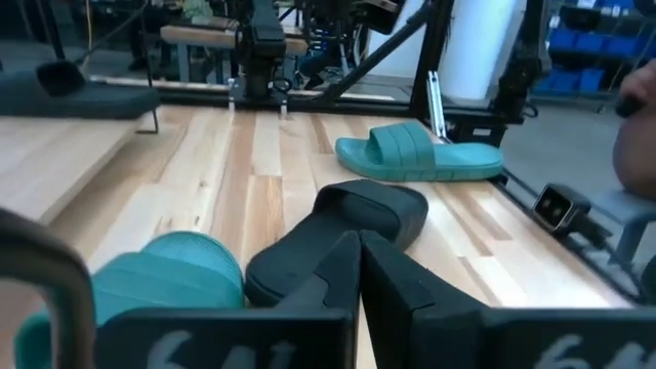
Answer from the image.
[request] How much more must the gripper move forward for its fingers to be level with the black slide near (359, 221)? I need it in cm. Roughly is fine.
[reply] About 21 cm
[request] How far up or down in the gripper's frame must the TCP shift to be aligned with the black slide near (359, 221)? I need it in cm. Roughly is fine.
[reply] 9 cm down
